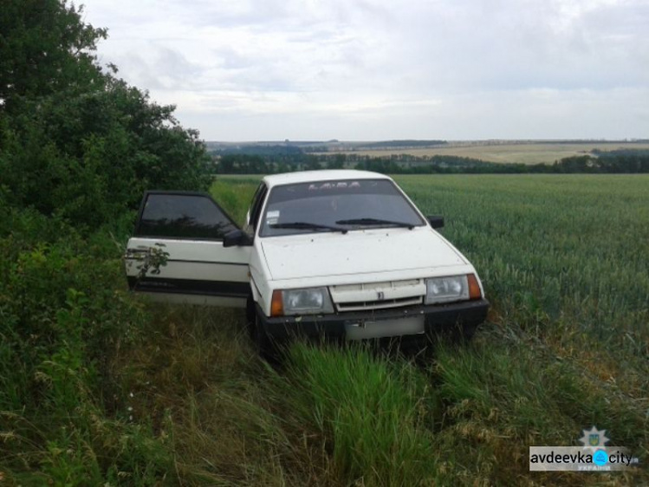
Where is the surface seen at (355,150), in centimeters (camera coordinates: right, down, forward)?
(299, -894, 5903)

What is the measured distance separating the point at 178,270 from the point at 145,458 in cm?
253

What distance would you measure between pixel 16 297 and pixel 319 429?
221cm

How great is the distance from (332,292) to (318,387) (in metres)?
0.88

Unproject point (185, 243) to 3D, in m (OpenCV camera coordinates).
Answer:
(-1.25, 0.00, 5.54)

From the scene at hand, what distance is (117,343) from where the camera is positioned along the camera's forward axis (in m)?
4.16

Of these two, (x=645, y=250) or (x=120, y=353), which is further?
(x=645, y=250)

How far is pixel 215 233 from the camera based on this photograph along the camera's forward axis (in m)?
5.57

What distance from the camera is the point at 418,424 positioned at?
128 inches

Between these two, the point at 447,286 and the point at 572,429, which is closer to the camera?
the point at 572,429

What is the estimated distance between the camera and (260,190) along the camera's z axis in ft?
22.1

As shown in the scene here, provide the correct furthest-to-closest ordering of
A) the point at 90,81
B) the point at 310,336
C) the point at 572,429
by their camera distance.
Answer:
1. the point at 90,81
2. the point at 310,336
3. the point at 572,429

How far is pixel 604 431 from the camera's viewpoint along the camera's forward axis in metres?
3.39

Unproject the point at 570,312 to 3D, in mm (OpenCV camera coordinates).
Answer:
(2118, 593, 5295)

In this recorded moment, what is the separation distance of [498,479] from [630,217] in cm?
1222

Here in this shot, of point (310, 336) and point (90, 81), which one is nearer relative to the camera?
point (310, 336)

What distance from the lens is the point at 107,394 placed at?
4.00 metres

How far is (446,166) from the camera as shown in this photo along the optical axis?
5509 cm

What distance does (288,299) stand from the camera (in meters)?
4.28

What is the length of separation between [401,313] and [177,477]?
6.10ft

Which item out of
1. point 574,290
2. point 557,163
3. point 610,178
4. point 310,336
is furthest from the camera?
point 557,163

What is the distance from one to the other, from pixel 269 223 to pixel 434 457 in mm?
2882

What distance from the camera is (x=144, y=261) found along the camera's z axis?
542cm
